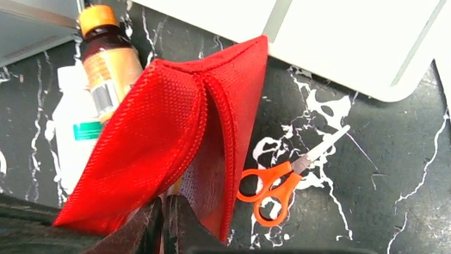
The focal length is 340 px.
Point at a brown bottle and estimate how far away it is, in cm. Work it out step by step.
Position in the image: (109, 60)
Endpoints: (84, 68), (136, 52)
Span in pixels = √((136 − 84)² + (68 − 52)²) = 54 px
True span ≈ 4.1 cm
Depth = focal length × true span ÷ span in pixels = 340 × 4.1 ÷ 54 = 25.8 cm
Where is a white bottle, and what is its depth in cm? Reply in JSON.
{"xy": [79, 127], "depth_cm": 26.9}
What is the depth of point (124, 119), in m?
0.102
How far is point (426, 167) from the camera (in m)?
0.203
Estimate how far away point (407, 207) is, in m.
0.211
